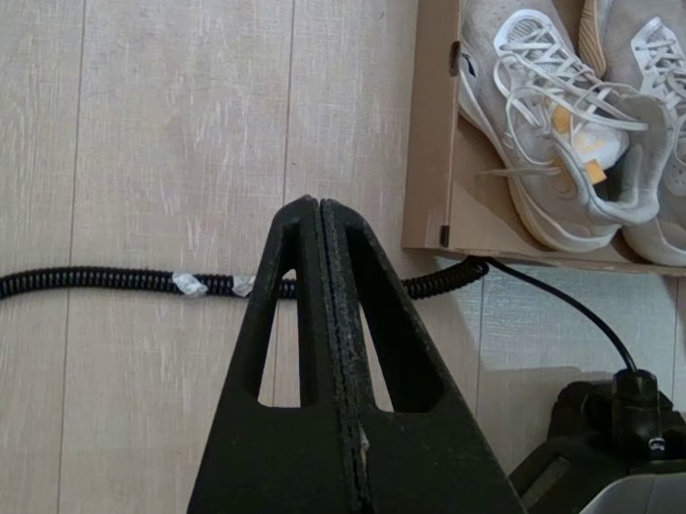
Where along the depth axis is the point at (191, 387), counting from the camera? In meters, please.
0.621 m

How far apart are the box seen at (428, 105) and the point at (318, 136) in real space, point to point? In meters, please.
0.115 m

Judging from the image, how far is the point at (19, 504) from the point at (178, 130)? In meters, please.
0.406 m

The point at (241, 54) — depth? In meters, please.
0.631 m

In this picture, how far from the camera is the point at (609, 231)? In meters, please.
0.619 m

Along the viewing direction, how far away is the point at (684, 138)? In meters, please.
0.584 m

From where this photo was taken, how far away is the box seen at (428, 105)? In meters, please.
0.604 m

